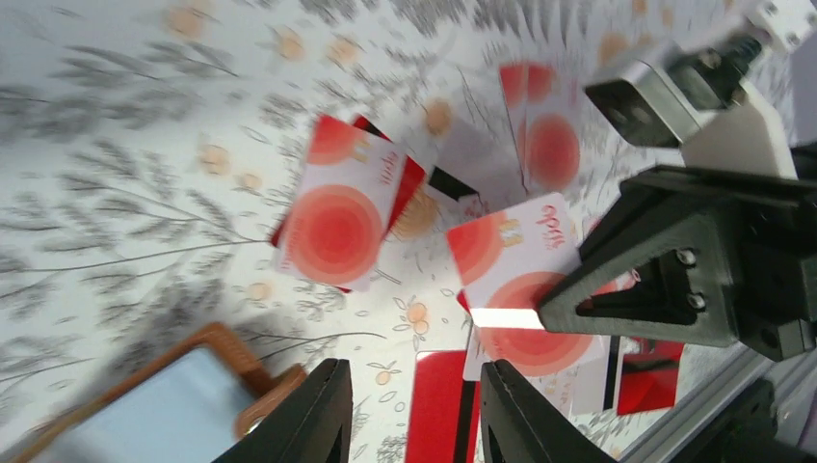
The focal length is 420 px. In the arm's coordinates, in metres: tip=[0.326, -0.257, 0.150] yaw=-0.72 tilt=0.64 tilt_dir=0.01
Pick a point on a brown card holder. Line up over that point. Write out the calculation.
Brown card holder: at (214, 338)
Spot straight below the gripper: (289, 292)
Error right in the picture ≈ -0.037 m
Error up in the picture ≈ -0.012 m
Picture right, in the arm's axes = (cos(yaw), sin(yaw)) = (cos(-0.72), sin(-0.72)) = (0.752, -0.659)
Picture up, in the arm's axes = (-sin(yaw), cos(yaw)) = (0.659, 0.752)
Move = error right · picture right + error up · picture up = -0.037 · (0.752, -0.659) + (-0.012) · (0.659, 0.752) = (-0.036, 0.015) m
Target = tip + move = (0.326, -0.257) + (-0.036, 0.015) = (0.290, -0.242) m
Distance to move = √((-0.036)² + 0.015²) = 0.039 m
Already lined up (within 0.02 m)? 0.039 ≥ 0.02, so no
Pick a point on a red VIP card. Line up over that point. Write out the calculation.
Red VIP card: at (443, 419)
Spot straight below the gripper: (289, 292)
Error right in the picture ≈ 0.095 m
Error up in the picture ≈ -0.091 m
Picture right, in the arm's axes = (cos(yaw), sin(yaw)) = (cos(-0.72), sin(-0.72)) = (0.752, -0.659)
Picture up, in the arm's axes = (-sin(yaw), cos(yaw)) = (0.659, 0.752)
Move = error right · picture right + error up · picture up = 0.095 · (0.752, -0.659) + (-0.091) · (0.659, 0.752) = (0.011, -0.131) m
Target = tip + move = (0.326, -0.257) + (0.011, -0.131) = (0.337, -0.388) m
Distance to move = √(0.011² + (-0.131)²) = 0.131 m
Already lined up (within 0.02 m)? 0.131 ≥ 0.02, so no
